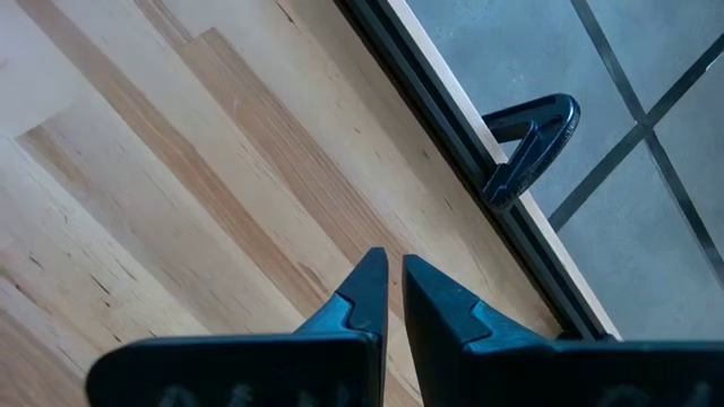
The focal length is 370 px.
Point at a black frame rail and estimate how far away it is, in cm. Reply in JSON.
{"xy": [460, 146], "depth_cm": 24.8}
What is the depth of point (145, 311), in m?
0.199
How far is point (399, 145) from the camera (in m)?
0.248
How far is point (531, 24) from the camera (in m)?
1.346
